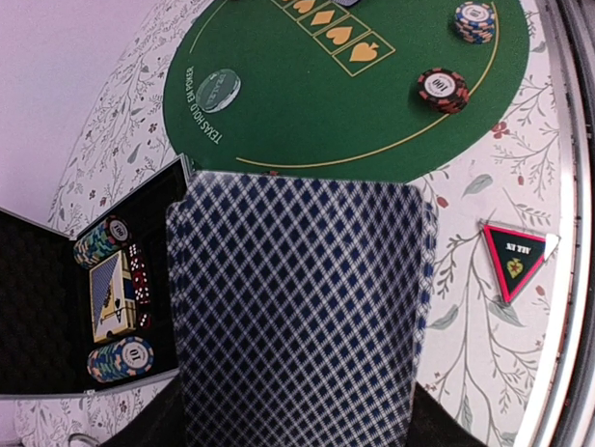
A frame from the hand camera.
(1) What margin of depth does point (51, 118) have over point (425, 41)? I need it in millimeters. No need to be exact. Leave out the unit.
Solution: 163
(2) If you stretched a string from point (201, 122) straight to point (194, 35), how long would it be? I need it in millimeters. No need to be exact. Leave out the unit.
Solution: 198
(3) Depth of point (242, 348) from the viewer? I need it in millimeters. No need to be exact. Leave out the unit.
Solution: 68
